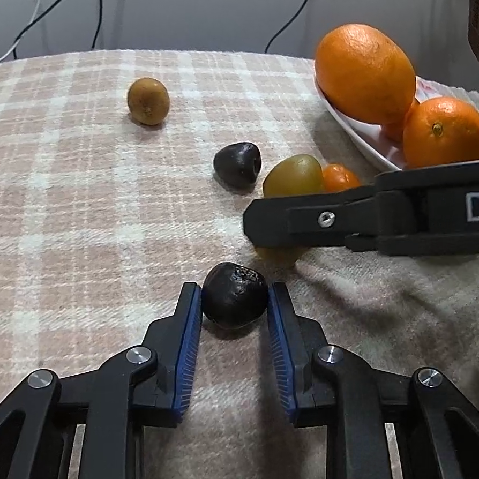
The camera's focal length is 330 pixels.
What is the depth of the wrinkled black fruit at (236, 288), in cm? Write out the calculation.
Physical size ~ 2.5 cm
Endpoints: (223, 328), (244, 267)
Apparent size = sqrt((244 - 223)**2 + (328 - 267)**2) = 65 px
Depth = focal length * physical size / apparent size = 330 * 2.5 / 65 = 12.7 cm
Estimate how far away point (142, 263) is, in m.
0.140
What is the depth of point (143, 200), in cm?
16.1
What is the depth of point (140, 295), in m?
0.130
